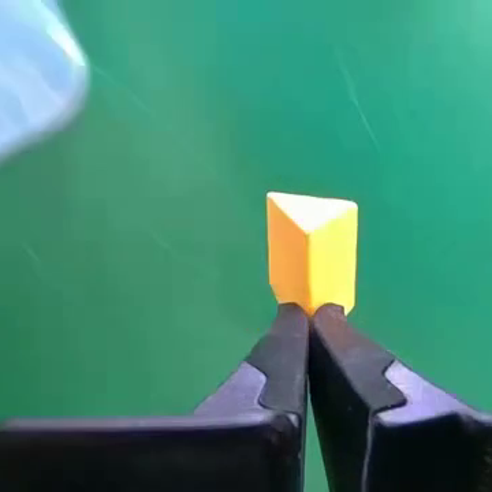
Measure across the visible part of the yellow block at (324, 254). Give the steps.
Actual size: about 2.3 cm
Endpoints: (269, 254), (356, 254)
Size in pixels = 356 - 269 = 87 px
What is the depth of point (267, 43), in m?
0.192
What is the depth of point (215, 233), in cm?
19.3
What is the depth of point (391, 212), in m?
0.191
